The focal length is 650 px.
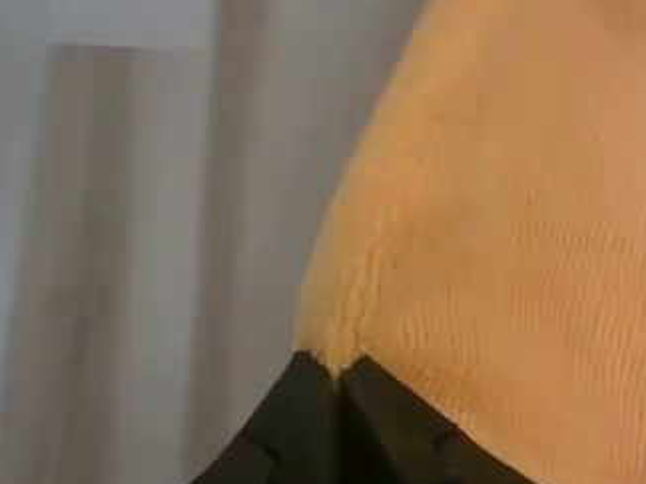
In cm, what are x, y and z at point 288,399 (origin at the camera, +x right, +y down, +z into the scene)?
(-0.5, 2.1, 8.4)

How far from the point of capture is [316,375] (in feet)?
0.304

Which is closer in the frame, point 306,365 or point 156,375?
point 306,365

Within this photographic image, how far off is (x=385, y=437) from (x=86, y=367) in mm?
94

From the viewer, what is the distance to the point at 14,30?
0.164m

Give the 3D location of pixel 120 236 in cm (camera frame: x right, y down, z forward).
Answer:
(-4.9, -0.1, 15.3)

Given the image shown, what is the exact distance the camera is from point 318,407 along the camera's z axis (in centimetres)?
8.2

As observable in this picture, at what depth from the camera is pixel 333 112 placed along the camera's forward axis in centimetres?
16.7

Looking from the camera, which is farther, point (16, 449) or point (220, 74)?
point (220, 74)

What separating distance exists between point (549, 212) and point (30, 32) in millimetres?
139

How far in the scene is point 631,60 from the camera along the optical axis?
173mm

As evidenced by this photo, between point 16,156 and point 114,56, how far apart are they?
36 mm

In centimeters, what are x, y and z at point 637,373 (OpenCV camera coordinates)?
(7.0, 3.0, 15.2)

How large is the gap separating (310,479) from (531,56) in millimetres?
136

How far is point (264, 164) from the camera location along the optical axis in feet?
0.530

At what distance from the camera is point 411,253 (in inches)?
5.70

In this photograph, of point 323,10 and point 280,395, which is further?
point 323,10

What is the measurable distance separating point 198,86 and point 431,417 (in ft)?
0.377

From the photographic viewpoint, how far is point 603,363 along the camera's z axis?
0.495 feet

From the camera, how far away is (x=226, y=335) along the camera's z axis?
0.489 feet

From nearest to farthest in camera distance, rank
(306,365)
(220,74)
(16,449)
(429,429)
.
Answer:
(429,429), (306,365), (16,449), (220,74)

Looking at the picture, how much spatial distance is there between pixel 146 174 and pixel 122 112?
1.8cm

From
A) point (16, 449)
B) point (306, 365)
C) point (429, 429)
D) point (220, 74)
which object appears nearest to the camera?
point (429, 429)
